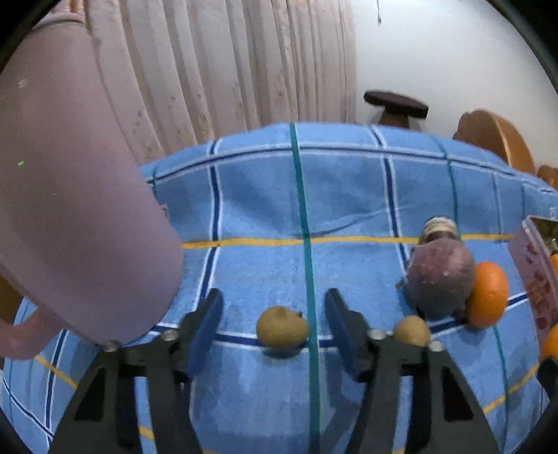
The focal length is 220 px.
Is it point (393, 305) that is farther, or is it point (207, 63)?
point (207, 63)

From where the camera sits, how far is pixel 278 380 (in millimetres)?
101

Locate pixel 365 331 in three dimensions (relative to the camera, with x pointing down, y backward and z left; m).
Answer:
(0.040, -0.080, -0.040)

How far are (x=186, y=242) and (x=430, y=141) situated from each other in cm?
26.4

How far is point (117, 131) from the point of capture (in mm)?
94

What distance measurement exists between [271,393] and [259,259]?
0.095 meters

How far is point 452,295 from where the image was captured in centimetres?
8.7

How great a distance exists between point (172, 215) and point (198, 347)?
0.156 meters

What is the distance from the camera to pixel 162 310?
0.136 metres

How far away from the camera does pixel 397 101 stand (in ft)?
4.047

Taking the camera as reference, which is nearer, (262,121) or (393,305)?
(393,305)

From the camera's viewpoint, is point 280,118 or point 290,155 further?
point 280,118

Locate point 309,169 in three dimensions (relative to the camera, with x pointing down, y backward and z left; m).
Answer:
(-0.056, -0.165, -0.030)

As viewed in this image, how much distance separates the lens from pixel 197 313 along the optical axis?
0.310 feet

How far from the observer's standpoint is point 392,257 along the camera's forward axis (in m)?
0.145

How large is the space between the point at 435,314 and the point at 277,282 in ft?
0.375

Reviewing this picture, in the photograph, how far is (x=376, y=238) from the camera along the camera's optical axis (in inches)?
6.18
